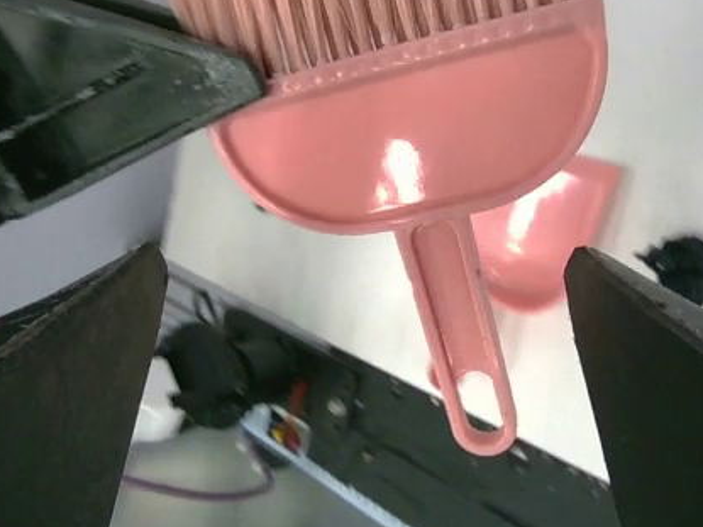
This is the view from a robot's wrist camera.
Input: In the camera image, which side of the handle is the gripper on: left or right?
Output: left
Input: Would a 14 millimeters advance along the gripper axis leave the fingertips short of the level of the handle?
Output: yes
